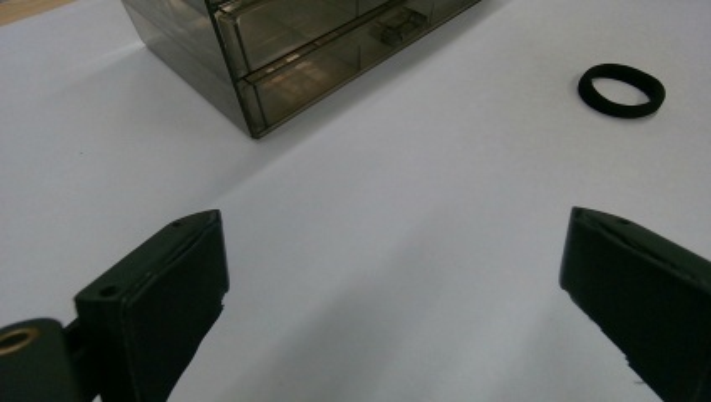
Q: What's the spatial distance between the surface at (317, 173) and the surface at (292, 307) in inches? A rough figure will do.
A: Looks like 3 inches.
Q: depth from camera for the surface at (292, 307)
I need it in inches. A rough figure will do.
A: About 6 inches from the camera.
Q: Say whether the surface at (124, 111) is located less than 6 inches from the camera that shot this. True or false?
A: False
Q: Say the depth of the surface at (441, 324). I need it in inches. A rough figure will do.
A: 6 inches.
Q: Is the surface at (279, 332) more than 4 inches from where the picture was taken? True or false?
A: True
